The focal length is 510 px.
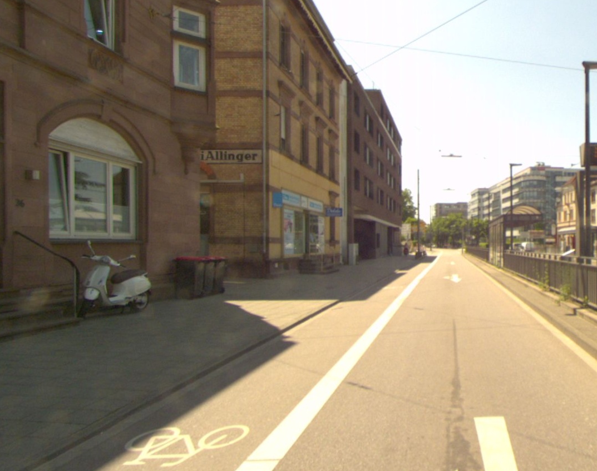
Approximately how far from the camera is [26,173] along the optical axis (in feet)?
34.2

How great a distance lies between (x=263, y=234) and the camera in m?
21.7

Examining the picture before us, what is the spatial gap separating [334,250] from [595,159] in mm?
23569

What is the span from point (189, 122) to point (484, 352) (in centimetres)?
1041

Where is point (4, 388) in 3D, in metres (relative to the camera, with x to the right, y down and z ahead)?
(-2.98, 1.68, 6.72)

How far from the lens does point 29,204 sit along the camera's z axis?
34.3 ft

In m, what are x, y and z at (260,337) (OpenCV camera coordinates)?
(-0.52, 1.79, 9.47)

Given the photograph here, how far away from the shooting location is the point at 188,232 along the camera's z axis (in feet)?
50.6

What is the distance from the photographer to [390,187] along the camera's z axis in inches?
2302

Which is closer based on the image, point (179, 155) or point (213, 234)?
point (179, 155)

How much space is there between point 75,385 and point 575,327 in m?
7.07

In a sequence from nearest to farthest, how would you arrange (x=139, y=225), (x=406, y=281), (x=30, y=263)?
(x=30, y=263) < (x=139, y=225) < (x=406, y=281)

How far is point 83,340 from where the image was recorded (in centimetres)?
936

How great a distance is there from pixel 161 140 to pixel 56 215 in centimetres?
345

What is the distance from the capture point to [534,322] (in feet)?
29.6

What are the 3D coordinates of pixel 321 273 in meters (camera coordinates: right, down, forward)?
(1.36, 1.80, 24.48)

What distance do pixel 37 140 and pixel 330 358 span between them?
6570mm

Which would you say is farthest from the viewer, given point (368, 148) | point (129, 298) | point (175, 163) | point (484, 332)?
point (368, 148)

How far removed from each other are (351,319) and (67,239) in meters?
5.69

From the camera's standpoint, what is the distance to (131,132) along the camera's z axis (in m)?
13.0

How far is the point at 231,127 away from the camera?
22.1 m

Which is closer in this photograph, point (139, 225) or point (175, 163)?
point (139, 225)

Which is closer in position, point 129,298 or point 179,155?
point 129,298
